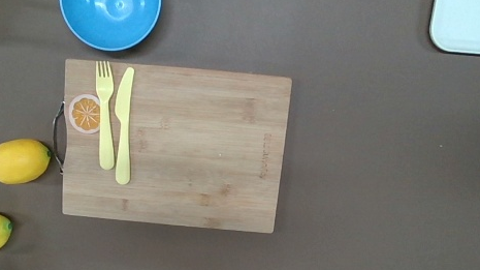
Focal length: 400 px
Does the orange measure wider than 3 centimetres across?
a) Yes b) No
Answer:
a
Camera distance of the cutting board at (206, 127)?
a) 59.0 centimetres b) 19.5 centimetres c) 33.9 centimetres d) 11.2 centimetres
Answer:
a
